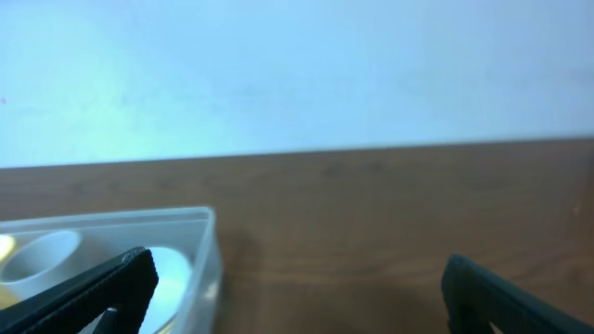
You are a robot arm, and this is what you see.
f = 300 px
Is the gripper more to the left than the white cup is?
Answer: No
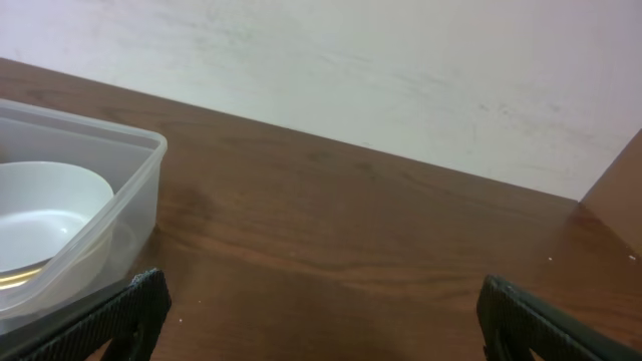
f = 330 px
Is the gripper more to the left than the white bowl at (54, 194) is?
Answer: No
